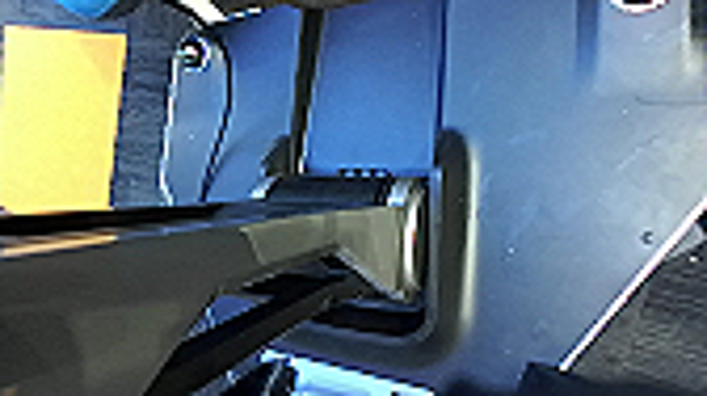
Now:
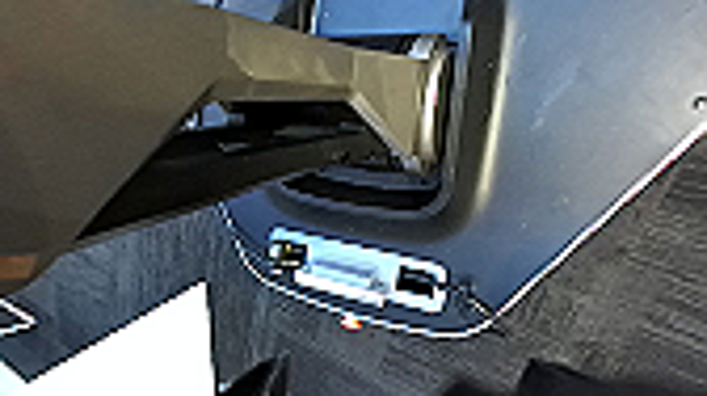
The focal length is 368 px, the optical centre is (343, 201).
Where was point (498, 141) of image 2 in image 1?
[476, 268]
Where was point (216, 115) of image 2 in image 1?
hidden
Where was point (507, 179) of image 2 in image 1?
[487, 304]
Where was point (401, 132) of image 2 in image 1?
[384, 273]
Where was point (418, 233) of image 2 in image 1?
[407, 359]
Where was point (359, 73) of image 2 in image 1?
[343, 229]
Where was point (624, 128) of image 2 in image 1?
[587, 259]
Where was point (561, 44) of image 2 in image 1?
[521, 184]
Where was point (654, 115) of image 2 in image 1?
[611, 248]
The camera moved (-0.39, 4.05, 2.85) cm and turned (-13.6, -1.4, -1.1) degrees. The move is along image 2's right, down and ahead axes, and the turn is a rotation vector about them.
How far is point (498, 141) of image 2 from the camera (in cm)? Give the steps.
Match in image 1: (476, 268)
Lens distortion: small
Without the rotation = (476, 268) rotated by (13.6, 1.4, 1.1) degrees = (484, 183)
Disparity in y = 183 - 141 = 42 px
Pixels from centre = 183 - 201 = -18 px
Depth = (focal length × move down - pixels from centre × move ahead) / disparity = (368 × 4.05 - (-18) × 2.85) / 42 = (1490.4 - (-51.3)) / 42 = 1541.7 / 42 = 36.7 cm
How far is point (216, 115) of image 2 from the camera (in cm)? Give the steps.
Match in image 1: hidden, so can't triangulate
Depth by eye ≈ 51.7 cm
